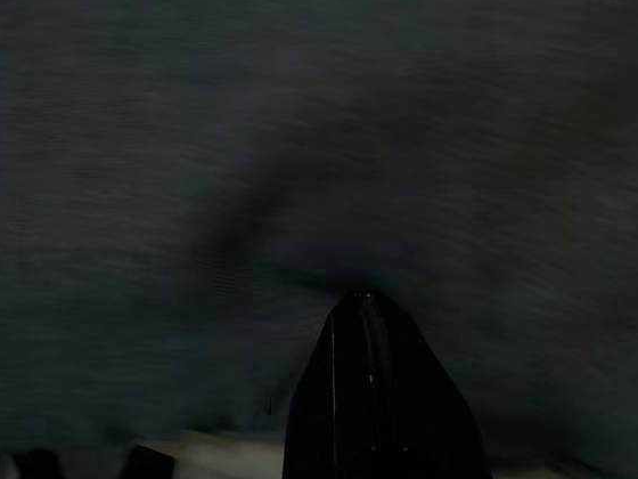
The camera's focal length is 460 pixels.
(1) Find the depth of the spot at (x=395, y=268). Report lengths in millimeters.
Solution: 95
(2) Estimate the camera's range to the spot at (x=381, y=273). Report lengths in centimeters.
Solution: 9.6
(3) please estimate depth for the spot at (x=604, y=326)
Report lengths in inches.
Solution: 3.5
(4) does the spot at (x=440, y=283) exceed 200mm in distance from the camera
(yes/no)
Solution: No.
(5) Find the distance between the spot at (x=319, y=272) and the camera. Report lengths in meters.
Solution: 0.098
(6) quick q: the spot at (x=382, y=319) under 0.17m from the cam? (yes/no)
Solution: Yes.
